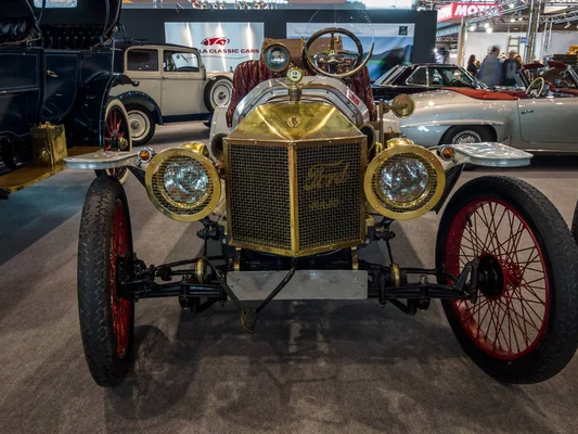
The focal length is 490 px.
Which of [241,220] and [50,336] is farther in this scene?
[50,336]

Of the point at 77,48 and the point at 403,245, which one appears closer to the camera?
the point at 403,245

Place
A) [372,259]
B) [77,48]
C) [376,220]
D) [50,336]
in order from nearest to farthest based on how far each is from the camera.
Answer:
1. [50,336]
2. [372,259]
3. [376,220]
4. [77,48]

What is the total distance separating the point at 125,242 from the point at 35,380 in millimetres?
673

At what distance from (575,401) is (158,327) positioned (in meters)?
1.85

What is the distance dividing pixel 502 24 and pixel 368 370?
2560 cm

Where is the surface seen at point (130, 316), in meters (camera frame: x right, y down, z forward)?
(-0.72, 0.45, 2.27)

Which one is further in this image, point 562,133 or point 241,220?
point 562,133

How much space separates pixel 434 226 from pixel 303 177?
8.01ft

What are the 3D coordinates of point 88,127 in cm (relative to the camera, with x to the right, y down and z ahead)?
(-188, -84, 466)

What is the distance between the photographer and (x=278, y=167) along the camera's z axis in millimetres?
1861

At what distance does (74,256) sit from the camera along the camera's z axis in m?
3.42

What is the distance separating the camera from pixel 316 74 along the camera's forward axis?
2.91m

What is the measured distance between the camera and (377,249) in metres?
3.47

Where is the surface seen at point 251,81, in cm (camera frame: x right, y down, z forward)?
(-26, -94, 343)

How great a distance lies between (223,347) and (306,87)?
4.47 ft

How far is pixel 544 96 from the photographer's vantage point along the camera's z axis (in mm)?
5869

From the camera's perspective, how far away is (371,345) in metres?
2.25

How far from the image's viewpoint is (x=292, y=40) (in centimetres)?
332

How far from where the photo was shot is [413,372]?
80.6 inches

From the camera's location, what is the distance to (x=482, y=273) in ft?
6.57

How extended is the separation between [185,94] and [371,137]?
6.88 m

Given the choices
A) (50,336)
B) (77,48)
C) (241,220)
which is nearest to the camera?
(241,220)
